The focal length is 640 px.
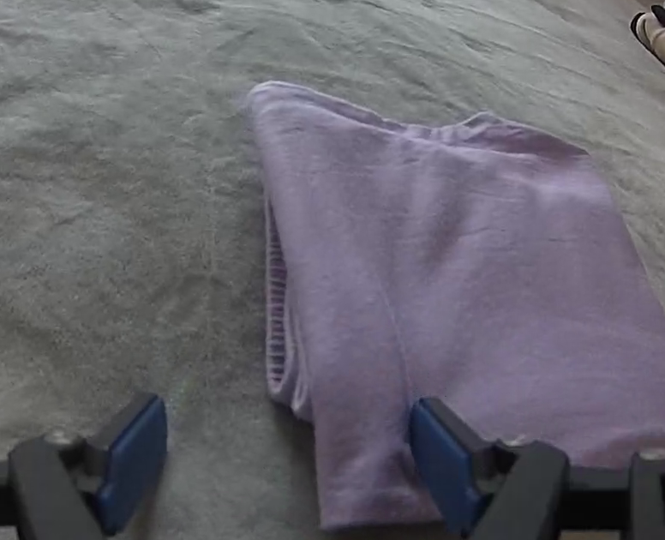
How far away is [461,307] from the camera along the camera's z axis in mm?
201

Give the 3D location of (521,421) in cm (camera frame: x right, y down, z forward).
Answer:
(5.3, 4.2, 17.0)

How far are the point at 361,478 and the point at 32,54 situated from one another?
21.4 centimetres

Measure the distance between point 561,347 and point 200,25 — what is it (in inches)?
9.02

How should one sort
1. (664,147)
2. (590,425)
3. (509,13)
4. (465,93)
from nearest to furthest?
(590,425) < (465,93) < (664,147) < (509,13)

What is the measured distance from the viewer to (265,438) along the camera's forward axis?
0.16 meters

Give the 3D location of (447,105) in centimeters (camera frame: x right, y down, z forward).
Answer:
(6.4, -8.9, 33.9)

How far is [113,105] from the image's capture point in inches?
9.14

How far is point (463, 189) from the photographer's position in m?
0.24

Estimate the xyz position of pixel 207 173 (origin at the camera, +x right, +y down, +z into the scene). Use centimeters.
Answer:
(-4.4, -3.5, 22.5)

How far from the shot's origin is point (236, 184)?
0.744 feet

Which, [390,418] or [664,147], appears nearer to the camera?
[390,418]

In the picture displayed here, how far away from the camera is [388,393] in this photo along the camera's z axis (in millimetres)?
153

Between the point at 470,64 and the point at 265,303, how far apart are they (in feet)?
0.89

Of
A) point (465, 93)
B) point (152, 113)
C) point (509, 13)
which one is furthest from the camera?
point (509, 13)

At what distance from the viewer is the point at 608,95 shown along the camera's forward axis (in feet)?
1.59

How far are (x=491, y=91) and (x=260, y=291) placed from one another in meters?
0.25

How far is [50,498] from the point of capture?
0.08m

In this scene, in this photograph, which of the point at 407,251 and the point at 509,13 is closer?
the point at 407,251

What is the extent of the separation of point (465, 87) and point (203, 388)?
0.27 m

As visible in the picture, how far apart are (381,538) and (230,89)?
196 millimetres

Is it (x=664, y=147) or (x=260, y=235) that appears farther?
(x=664, y=147)

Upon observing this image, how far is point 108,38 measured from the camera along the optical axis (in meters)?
0.27
